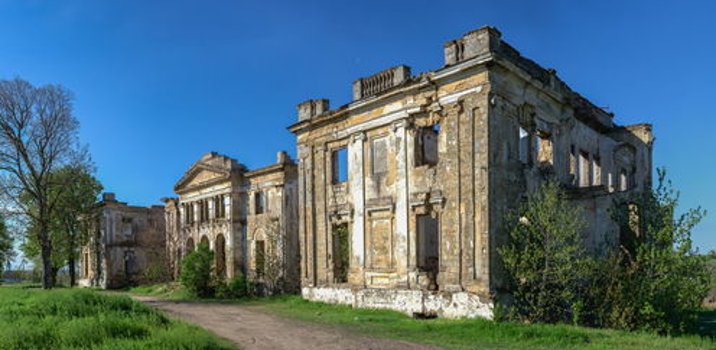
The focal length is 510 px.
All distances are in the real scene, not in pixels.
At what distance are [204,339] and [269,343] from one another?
5.75 feet

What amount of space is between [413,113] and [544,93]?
13.7 ft

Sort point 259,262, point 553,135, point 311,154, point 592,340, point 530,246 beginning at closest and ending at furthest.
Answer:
1. point 592,340
2. point 530,246
3. point 553,135
4. point 311,154
5. point 259,262

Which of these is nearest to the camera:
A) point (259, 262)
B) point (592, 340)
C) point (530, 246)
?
point (592, 340)

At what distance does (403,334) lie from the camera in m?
12.0

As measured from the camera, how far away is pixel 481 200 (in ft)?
45.1

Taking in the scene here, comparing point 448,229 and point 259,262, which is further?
point 259,262

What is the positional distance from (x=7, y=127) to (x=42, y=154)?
2.05m

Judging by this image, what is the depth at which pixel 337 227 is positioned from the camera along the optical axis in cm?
1873

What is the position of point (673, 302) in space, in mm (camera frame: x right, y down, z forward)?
(7604, 3089, 12448)

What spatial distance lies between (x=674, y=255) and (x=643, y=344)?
295 cm

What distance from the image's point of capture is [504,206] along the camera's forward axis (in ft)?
46.2

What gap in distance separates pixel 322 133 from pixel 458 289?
816 cm

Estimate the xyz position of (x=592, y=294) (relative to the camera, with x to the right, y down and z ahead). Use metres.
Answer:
(6.10, 3.11, 13.36)

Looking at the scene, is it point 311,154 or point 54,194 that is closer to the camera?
point 311,154

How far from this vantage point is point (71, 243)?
33.9 metres

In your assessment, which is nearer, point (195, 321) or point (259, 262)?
point (195, 321)

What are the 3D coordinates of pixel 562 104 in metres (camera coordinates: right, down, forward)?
(6.74, -2.30, 17.09)

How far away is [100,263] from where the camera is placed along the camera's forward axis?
34469mm

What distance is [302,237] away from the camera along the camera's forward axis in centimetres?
1957

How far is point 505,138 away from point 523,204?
192 centimetres

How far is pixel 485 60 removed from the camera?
13.7m

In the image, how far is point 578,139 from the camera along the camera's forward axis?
1829cm
